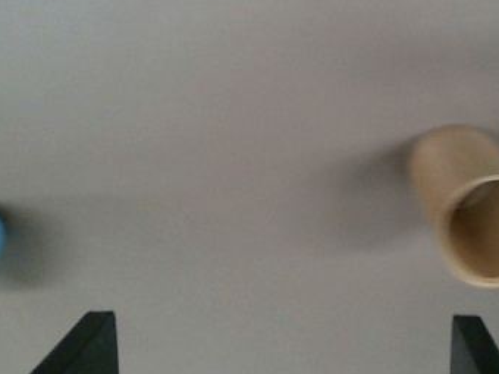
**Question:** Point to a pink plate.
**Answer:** Not in the image.

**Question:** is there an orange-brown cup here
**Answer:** Yes.

